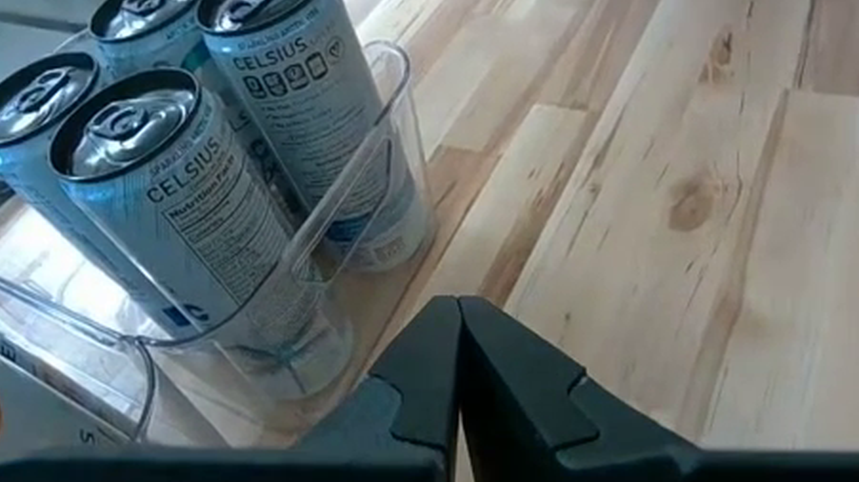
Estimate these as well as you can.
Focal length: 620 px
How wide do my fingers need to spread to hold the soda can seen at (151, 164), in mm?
51
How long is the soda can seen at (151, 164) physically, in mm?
155
